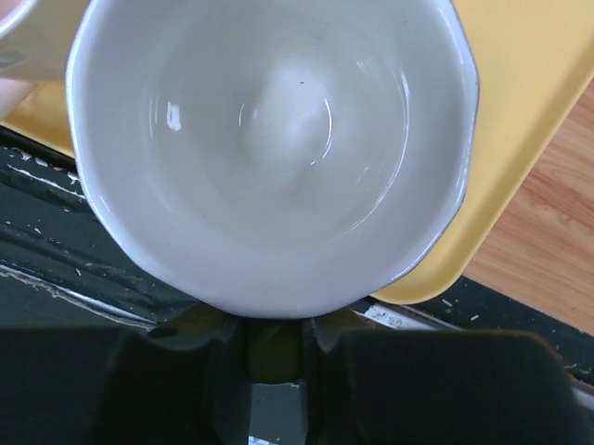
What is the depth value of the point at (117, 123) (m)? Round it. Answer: 0.08 m
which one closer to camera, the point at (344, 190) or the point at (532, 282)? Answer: the point at (344, 190)
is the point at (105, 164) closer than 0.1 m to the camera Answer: yep
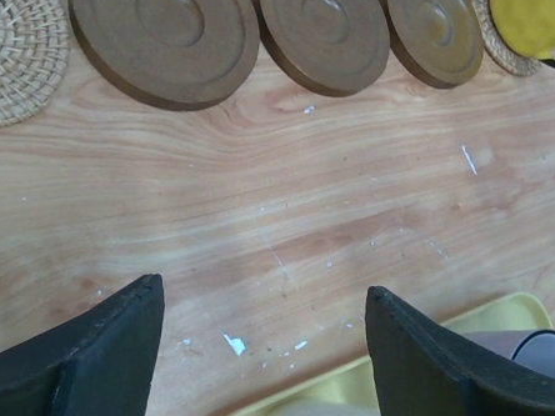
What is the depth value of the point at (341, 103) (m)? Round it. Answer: 0.34 m
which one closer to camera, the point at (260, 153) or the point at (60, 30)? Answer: the point at (60, 30)
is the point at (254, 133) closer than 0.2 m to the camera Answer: nope
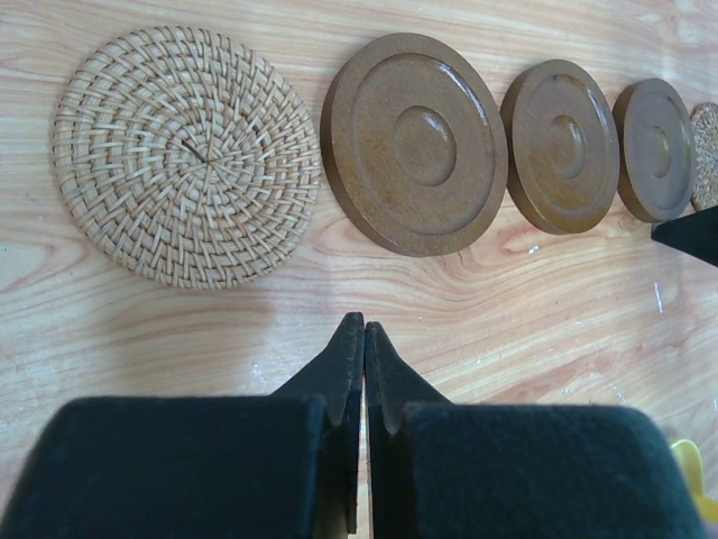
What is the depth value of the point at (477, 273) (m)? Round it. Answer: 0.25 m
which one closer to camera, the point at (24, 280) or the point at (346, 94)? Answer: the point at (24, 280)
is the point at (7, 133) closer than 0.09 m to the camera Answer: nope
